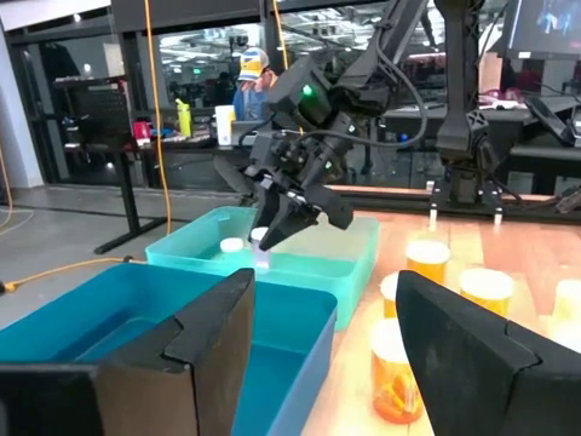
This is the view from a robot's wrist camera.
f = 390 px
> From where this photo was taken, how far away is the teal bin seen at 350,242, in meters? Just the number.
0.558
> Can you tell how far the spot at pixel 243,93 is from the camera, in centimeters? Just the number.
242.0
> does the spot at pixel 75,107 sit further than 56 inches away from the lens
yes
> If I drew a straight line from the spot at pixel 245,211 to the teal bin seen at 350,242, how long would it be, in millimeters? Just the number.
169
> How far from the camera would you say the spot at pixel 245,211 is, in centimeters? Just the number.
60.7
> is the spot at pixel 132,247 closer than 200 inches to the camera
yes
